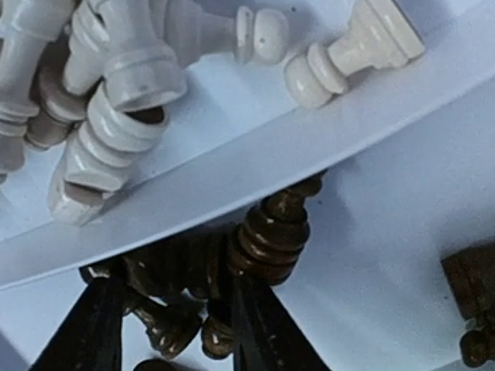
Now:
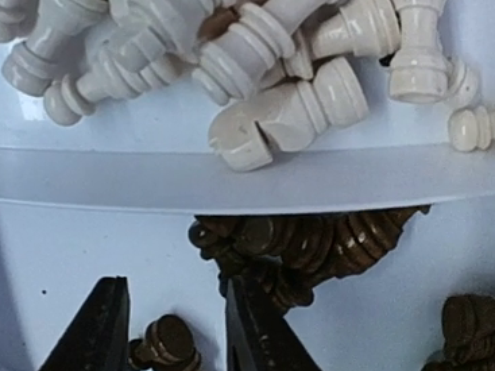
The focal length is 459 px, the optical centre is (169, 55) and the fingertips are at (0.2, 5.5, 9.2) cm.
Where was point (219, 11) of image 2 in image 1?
out of view
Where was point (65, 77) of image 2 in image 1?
out of view
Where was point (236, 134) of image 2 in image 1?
[55, 194]
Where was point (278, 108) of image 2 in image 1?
[70, 159]
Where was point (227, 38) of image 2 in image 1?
out of view
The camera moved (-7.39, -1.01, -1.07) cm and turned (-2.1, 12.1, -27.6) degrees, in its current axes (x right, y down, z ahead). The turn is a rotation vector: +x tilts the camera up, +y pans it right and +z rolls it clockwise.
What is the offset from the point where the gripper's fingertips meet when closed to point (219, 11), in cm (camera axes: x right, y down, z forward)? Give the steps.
Same point in image 1: out of view, so can't triangulate
Depth ≈ 9.7 cm
Right of the camera = (x - centre x) × depth / focal length = (219 - 169) × 9.7 / 459 = 1.1 cm
Down from the camera = (y - centre y) × depth / focal length = (11 - 55) × 9.7 / 459 = -0.9 cm
Offset = (right, down, depth) - fingertips = (1.1, -0.9, 9.7) - (0.2, 5.5, 9.2) = (0.9, -6.4, 0.5) cm
Would closing now pinch that exact spot? no
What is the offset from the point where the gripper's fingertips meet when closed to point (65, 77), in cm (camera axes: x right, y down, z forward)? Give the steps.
Same point in image 1: out of view, so can't triangulate
Depth ≈ 11.1 cm
Right of the camera = (x - centre x) × depth / focal length = (65 - 169) × 11.1 / 459 = -2.5 cm
Down from the camera = (y - centre y) × depth / focal length = (77 - 55) × 11.1 / 459 = 0.5 cm
Offset = (right, down, depth) - fingertips = (-2.5, 0.5, 11.1) - (0.2, 5.5, 9.2) = (-2.7, -5.0, 1.9) cm
Would closing now pinch that exact spot? no
